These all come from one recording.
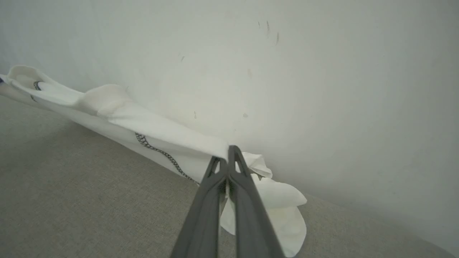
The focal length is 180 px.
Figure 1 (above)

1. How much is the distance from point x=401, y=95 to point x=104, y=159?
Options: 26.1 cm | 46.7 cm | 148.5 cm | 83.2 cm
46.7 cm
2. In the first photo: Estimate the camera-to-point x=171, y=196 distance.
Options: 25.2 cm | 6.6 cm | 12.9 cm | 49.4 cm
25.2 cm
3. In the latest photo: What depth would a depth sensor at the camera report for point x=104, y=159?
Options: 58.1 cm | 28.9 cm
28.9 cm
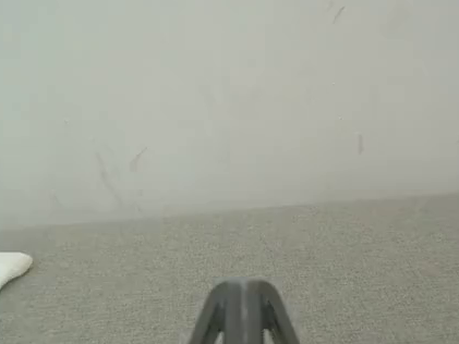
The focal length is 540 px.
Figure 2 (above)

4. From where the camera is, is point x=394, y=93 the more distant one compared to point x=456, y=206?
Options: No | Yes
Yes
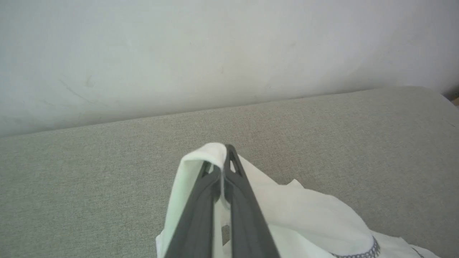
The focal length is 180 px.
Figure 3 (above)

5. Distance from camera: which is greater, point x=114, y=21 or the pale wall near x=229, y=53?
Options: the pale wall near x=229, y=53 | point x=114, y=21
the pale wall near x=229, y=53
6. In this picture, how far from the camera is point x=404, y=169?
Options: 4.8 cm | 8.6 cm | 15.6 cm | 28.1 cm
28.1 cm
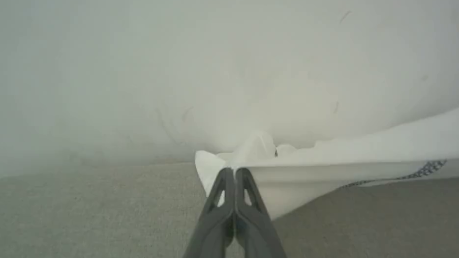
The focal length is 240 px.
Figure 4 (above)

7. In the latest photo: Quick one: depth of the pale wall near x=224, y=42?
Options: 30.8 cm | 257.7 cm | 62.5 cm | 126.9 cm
30.8 cm
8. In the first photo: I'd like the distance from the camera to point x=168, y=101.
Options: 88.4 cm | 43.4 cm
43.4 cm
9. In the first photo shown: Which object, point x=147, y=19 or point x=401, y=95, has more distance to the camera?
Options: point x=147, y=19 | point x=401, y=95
point x=147, y=19
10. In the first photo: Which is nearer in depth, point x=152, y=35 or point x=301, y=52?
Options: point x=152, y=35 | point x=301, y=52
point x=301, y=52
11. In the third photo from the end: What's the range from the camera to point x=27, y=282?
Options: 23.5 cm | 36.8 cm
36.8 cm
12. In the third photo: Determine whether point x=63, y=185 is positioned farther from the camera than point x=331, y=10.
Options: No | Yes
No
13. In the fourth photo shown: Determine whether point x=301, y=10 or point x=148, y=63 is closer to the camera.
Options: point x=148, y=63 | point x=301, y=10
point x=301, y=10
